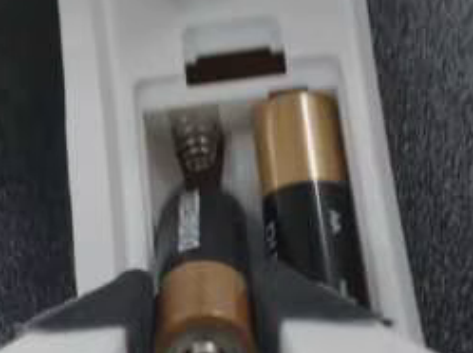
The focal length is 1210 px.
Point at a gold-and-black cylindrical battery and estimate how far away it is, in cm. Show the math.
Location: (310, 230)
Edges: (263, 208), (349, 194)
Size in the image = sqrt((349 - 263)^2 + (208 - 194)^2) = 87 px
True size: about 1.3 cm
Depth = focal length * true size / size in the image = 1210 * 1.3 / 87 = 18.1 cm
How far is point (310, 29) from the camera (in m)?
0.190
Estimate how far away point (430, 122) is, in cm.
21.1
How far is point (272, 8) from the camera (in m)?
0.192
